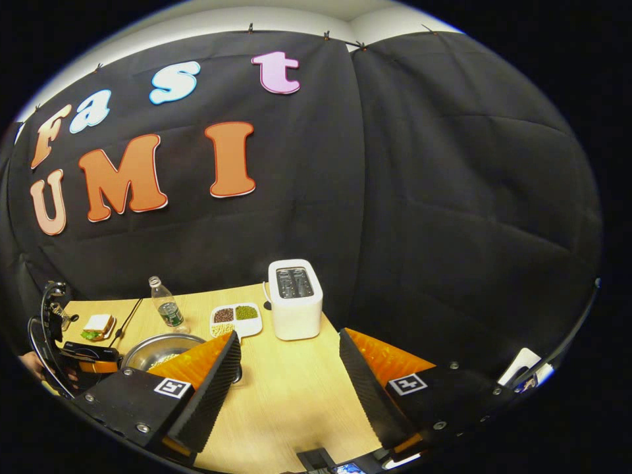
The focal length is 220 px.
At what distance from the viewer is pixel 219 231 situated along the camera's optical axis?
716mm

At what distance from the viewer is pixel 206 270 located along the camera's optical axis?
73.8cm

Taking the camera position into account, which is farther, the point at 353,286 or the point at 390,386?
the point at 353,286

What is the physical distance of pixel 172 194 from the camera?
60.9 centimetres

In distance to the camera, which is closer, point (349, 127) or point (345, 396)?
point (345, 396)

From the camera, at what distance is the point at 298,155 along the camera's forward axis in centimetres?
72.1

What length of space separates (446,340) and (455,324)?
0.080m

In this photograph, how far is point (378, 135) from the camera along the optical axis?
720mm

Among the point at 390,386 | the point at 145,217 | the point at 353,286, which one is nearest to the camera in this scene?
the point at 390,386

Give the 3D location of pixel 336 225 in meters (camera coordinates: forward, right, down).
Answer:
(0.848, 0.080, -0.053)

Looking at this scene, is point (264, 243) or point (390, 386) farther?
point (264, 243)

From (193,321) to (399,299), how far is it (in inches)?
28.15

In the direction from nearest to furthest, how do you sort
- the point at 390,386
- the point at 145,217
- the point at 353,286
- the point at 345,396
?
1. the point at 390,386
2. the point at 345,396
3. the point at 145,217
4. the point at 353,286

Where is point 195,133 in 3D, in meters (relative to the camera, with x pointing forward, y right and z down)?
(0.575, -0.381, -0.413)

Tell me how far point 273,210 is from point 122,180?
1.917 ft

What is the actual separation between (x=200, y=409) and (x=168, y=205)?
2.462 ft

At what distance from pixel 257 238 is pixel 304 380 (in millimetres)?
570

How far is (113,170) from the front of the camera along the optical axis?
18.43 inches

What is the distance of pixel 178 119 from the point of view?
0.530m

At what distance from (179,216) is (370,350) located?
0.747 meters

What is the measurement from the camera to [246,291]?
70.3 centimetres

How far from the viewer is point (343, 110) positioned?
70.3 cm

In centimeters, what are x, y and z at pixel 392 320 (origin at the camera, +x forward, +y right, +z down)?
(76.5, 31.5, 36.3)
